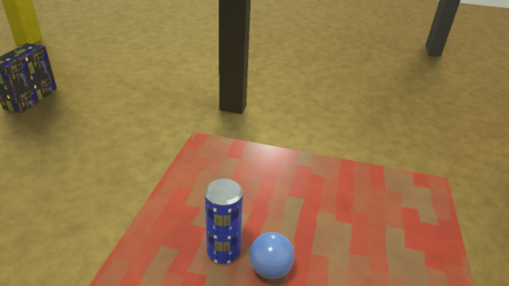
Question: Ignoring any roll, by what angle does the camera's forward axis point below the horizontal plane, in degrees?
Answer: 36 degrees

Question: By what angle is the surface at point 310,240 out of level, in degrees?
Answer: 0 degrees

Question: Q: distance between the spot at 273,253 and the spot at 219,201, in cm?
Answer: 11 centimeters

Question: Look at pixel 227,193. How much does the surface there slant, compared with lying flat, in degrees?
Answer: 0 degrees

